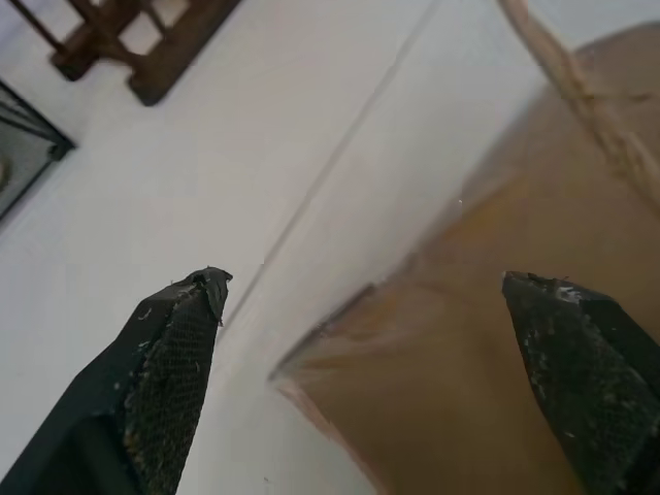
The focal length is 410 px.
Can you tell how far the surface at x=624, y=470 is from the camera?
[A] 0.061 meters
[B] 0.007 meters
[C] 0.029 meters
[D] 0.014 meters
A
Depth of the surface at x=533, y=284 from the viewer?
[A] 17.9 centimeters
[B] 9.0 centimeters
B
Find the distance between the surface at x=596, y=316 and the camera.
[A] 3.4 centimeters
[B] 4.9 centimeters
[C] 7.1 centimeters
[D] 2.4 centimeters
C
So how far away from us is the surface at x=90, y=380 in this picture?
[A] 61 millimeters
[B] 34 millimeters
A
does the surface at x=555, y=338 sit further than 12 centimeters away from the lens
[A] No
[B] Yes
A
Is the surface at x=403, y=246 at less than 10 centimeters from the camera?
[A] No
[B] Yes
A
